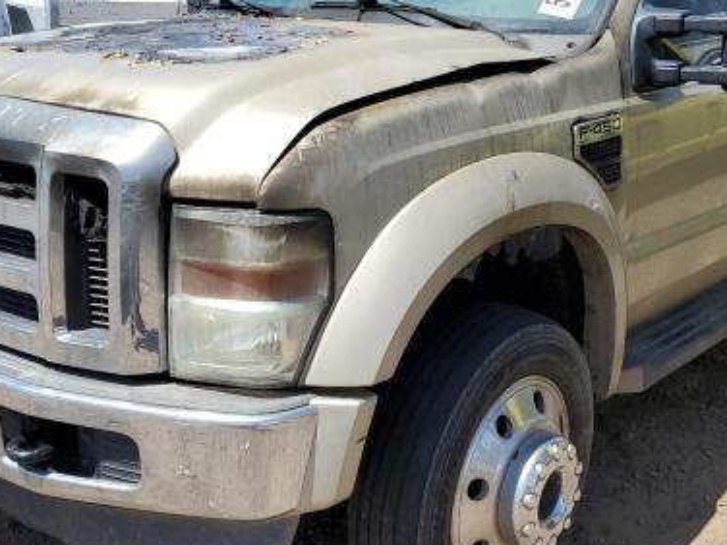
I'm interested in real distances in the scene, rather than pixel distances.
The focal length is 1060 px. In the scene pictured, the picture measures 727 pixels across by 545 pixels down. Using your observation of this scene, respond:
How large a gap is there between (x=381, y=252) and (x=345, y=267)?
3.6 inches

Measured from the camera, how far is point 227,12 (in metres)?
3.70

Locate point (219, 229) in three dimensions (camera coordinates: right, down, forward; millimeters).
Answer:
(-281, -85, 2074)

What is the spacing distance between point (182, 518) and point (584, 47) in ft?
5.45

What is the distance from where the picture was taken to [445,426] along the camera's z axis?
239cm

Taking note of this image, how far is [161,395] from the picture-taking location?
213cm

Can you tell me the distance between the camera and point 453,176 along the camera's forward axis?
2372mm

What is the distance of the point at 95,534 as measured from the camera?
2333mm

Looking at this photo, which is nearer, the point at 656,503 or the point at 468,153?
the point at 468,153

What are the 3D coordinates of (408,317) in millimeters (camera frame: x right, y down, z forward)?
(96, 95, 2225)

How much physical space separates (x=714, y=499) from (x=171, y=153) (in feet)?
7.65

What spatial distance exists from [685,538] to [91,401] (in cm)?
200

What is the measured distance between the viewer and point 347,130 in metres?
2.17

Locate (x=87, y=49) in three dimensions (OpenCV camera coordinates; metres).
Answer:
(-0.71, -0.58, 2.74)

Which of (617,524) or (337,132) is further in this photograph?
(617,524)

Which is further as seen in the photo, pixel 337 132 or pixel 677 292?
pixel 677 292

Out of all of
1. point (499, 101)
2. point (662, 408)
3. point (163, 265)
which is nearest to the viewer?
point (163, 265)

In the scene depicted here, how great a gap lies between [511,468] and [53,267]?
3.85ft

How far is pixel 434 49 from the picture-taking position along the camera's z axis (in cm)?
271

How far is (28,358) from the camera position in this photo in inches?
91.3

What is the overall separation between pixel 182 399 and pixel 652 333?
6.33ft

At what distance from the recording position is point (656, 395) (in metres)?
4.35

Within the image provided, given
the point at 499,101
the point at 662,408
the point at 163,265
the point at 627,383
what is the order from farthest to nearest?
the point at 662,408
the point at 627,383
the point at 499,101
the point at 163,265
